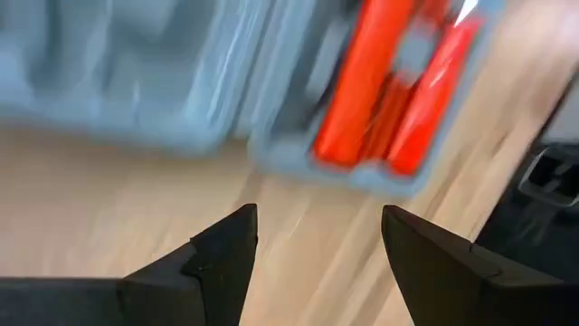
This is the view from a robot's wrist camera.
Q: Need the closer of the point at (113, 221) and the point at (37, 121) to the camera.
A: The point at (37, 121).
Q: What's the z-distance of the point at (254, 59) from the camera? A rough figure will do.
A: 113 millimetres.
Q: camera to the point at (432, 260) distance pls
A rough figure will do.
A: 73 millimetres.
